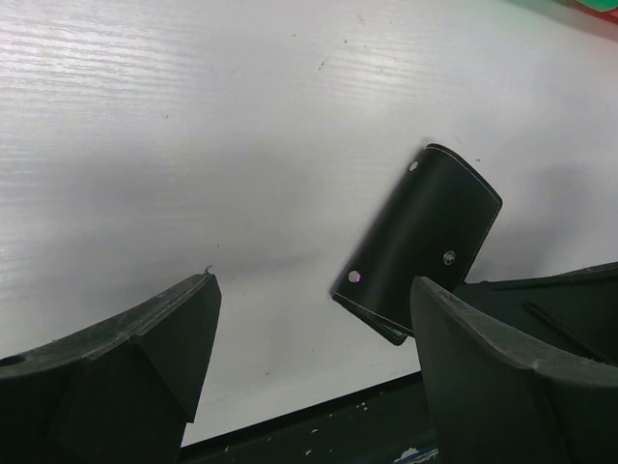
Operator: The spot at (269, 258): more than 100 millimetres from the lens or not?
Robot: yes
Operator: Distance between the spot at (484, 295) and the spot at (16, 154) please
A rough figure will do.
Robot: approximately 210 millimetres
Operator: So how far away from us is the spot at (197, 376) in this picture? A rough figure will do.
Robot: approximately 128 millimetres
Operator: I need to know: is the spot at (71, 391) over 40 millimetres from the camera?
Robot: yes
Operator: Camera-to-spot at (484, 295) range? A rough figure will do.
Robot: approximately 201 millimetres
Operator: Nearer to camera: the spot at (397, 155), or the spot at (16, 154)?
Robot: the spot at (16, 154)
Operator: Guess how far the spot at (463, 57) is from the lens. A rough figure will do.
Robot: approximately 246 millimetres
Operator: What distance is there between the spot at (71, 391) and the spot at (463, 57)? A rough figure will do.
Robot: approximately 257 millimetres
